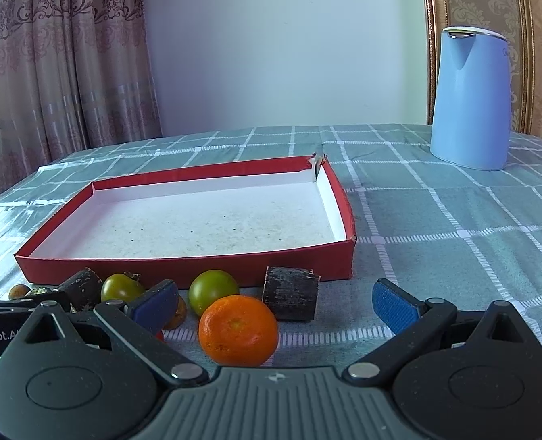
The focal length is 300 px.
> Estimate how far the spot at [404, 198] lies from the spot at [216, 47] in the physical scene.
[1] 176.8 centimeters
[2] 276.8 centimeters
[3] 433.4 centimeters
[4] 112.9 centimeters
[4]
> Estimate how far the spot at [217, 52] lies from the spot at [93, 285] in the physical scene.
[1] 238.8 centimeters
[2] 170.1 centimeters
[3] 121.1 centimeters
[3]
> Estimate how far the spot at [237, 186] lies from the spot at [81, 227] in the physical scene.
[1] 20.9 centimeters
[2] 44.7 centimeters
[1]
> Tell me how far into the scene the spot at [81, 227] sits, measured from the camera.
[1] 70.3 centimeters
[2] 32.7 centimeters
[2]
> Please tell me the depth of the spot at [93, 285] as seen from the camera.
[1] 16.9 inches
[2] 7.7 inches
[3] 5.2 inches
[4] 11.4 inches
[2]
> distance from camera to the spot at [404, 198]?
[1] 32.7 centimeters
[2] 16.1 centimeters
[1]
